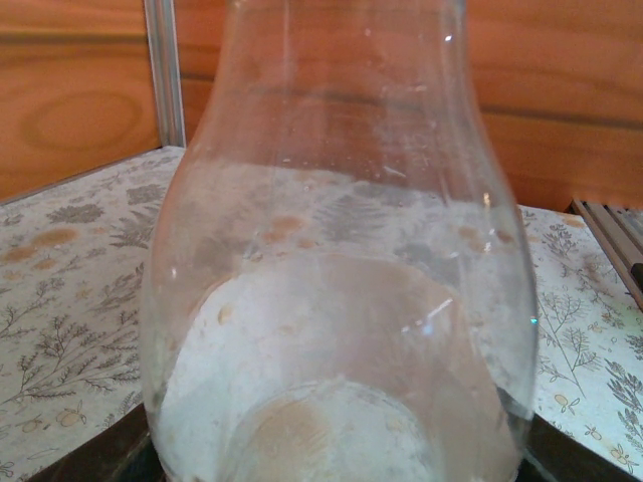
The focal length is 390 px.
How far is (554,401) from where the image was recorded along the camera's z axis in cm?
26.6

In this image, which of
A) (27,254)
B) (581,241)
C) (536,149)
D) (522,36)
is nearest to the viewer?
(27,254)

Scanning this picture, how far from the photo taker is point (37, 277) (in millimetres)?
350

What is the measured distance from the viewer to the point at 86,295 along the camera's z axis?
332 mm

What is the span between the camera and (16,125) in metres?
0.522

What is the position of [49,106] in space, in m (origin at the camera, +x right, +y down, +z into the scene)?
(-0.392, -0.192, 0.557)

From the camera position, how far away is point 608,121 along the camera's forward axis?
555 mm

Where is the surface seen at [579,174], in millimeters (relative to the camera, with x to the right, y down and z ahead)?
(393, -101, 595)

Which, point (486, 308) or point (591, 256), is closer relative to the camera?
point (486, 308)

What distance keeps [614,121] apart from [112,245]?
67.5 cm

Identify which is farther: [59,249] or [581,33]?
[581,33]

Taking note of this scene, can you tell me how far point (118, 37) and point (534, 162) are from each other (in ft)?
2.289

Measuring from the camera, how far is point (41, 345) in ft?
0.913

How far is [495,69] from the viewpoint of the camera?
1.857 feet

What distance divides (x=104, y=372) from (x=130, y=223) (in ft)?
0.764

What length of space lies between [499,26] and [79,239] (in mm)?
601

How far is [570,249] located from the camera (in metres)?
0.468

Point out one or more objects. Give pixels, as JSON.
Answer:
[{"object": "short clear bottle", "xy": [332, 252]}]
